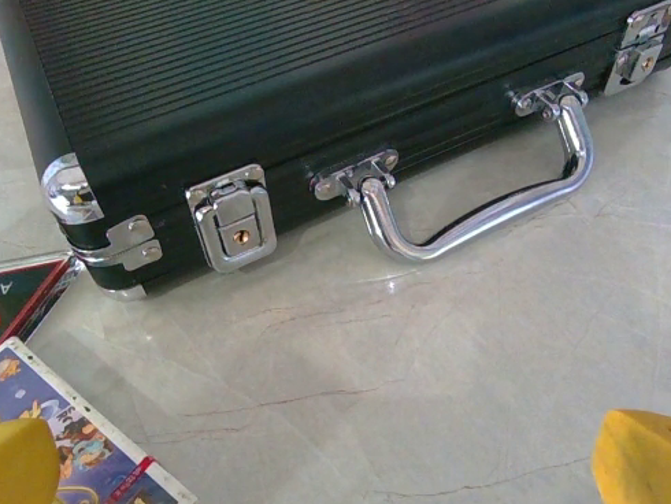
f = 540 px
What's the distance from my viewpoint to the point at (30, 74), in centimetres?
The depth is 18.9 cm.
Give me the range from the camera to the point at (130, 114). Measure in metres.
About 0.170 m.
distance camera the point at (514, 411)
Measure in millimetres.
It's roughly 172 mm from the lens.
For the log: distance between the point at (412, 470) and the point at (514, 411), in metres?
Roughly 0.038 m.
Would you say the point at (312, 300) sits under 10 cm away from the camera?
Nope
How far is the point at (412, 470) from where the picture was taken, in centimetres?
I'd say 16.2 cm.
